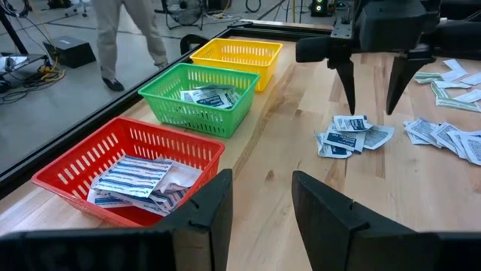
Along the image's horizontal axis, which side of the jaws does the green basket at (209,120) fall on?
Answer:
Left.
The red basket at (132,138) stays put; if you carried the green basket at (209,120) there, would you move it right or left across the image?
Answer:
Left.
